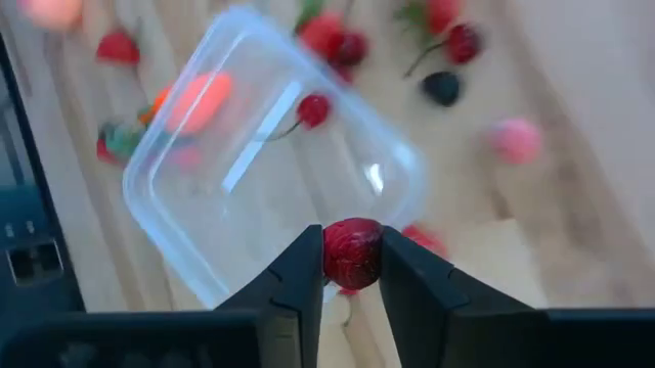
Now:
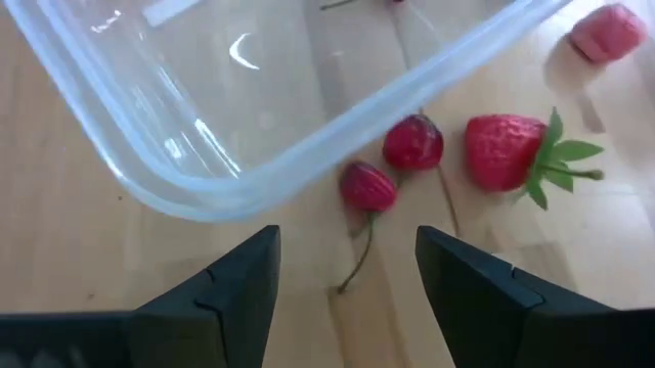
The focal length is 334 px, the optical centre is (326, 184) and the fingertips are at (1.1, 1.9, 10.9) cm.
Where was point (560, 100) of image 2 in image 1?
[464, 192]
